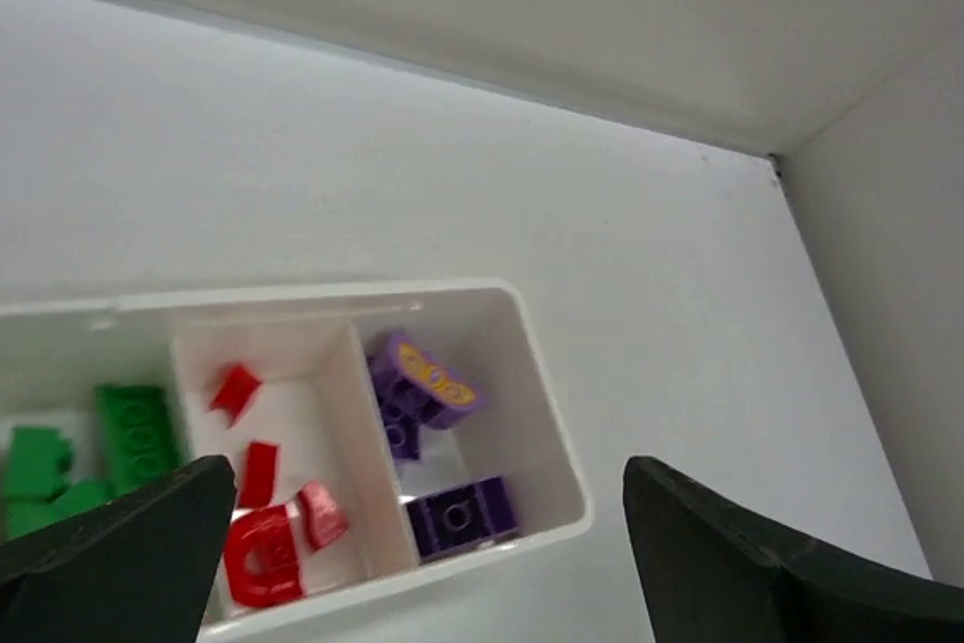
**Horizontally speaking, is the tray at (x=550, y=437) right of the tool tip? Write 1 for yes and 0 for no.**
1

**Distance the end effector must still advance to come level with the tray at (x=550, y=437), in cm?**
12.4

